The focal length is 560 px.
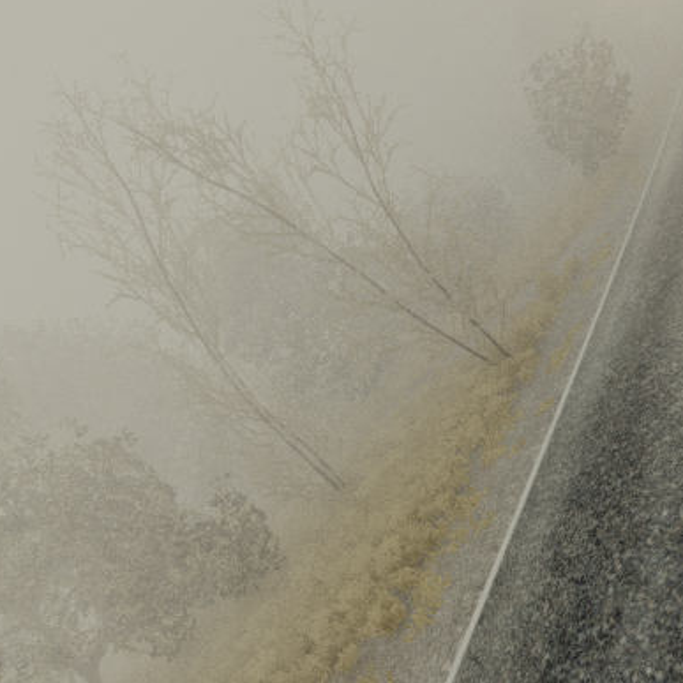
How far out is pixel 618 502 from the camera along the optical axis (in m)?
5.77

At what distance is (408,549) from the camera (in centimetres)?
950

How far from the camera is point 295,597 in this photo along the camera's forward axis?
13368 millimetres

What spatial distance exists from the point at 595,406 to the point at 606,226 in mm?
12013

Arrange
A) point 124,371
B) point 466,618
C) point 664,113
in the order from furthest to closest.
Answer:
point 124,371 > point 664,113 > point 466,618

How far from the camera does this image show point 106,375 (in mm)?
31905

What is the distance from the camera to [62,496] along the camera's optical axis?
1693 centimetres

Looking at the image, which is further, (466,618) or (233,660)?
(233,660)

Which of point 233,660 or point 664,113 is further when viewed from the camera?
point 664,113

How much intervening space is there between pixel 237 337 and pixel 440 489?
18461 millimetres

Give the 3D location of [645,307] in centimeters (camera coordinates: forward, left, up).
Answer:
(939, -542, 60)

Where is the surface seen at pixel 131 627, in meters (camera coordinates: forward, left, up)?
(17.51, 6.09, -8.56)

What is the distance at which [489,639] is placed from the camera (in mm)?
5908

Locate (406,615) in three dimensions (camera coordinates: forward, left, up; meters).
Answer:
(8.34, -1.03, -4.19)

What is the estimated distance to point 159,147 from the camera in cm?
1216

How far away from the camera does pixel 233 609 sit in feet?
52.7

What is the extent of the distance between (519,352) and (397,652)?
8036mm

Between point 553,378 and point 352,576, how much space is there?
19.0 ft

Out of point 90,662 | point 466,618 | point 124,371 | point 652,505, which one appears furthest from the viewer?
point 124,371

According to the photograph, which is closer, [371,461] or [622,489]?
[622,489]

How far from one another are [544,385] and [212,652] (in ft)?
36.9

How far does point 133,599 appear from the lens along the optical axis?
51.3 feet
